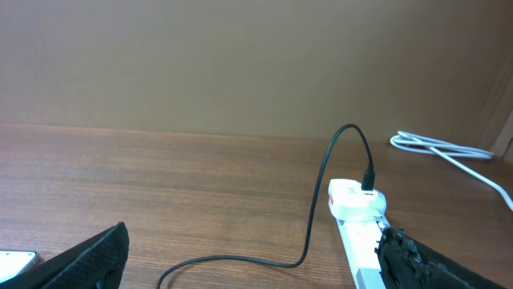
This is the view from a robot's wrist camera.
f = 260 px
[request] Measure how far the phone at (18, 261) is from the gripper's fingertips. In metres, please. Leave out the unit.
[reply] 0.339
